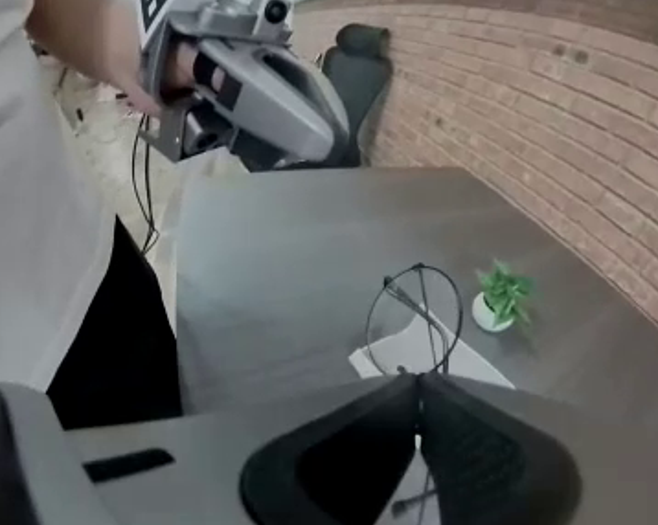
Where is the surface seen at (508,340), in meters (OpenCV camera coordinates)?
(0.246, 0.119, 0.333)

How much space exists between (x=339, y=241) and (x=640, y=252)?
0.640 m

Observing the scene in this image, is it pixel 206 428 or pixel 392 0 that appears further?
pixel 392 0

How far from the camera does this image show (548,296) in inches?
15.57

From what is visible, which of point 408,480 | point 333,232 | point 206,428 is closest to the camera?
point 206,428

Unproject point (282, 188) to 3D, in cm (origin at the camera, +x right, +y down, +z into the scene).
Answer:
(-10.5, -15.9, 60.7)

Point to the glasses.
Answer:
(418,312)

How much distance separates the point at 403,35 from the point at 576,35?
0.885m

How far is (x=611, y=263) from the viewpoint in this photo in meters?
0.416

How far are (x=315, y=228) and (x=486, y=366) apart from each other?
0.357 m

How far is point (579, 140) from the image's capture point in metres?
0.434

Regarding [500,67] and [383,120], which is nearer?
[500,67]

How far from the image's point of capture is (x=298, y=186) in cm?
62.2

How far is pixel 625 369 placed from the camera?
0.268 meters

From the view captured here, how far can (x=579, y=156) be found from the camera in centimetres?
44.4

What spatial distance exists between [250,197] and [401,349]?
42.3 centimetres

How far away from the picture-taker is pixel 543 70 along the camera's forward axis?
0.475 metres

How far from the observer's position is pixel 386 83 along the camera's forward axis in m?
1.221
